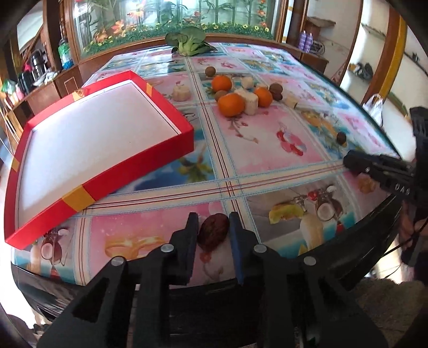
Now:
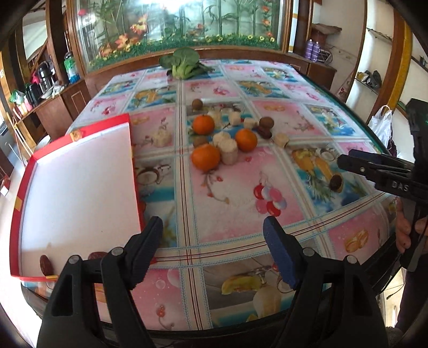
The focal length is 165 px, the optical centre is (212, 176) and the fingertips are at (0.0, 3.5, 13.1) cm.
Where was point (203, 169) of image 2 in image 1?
[228, 115]
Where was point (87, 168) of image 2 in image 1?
[99, 118]
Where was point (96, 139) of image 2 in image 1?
[105, 93]
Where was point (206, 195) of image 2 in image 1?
[236, 135]
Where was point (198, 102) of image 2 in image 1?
[211, 69]
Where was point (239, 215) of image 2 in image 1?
[269, 152]
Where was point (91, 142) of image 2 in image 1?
[99, 97]
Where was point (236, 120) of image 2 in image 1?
[249, 83]
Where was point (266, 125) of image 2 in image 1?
[276, 89]
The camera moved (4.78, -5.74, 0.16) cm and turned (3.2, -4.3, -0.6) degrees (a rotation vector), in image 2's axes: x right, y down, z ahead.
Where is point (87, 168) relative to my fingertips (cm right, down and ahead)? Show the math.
In image 1: (99, 118)
Lens distortion: too large to triangulate
Depth by eye ≈ 20.1 cm
Right of the camera ≈ -19.2 cm
Down from the camera ≈ -1.3 cm
From the fingertips = (right, down, depth) - fingertips = (-19.2, -1.3, 20.1) - (0.0, 3.5, 13.1) = (-19.2, -4.8, 7.0) cm
Would the fingertips close on that exact spot? no
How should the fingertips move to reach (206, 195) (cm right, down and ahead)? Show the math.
In image 1: (236, 135)
Lens distortion: small
Corrected for the turn = (236, 135) rotated by (-3.2, 4.3, 0.6) degrees = (249, 144)
Disparity in y = 144 - 195 = -51 px
Pixels from centre = 144 - 176 = -32 px
Depth = (focal length · move down - pixels from centre · move ahead) / disparity = (165 · (-5.74) - (-32) · 0.16) / (-51) = (-947.1 - (-5.12)) / (-51) = -941.98 / (-51) = 18.5 cm
Right of the camera = (x - centre x) · depth / focal length = (206 - 212) · 18.5 / 165 = -0.7 cm
Down from the camera = (y - centre y) · depth / focal length = (195 - 176) · 18.5 / 165 = 2.1 cm
From the fingertips = (right, down, depth) - fingertips = (-0.7, 2.1, 18.5) - (0.0, 3.5, 13.1) = (-0.7, -1.4, 5.4) cm
Would the fingertips close on that exact spot? no
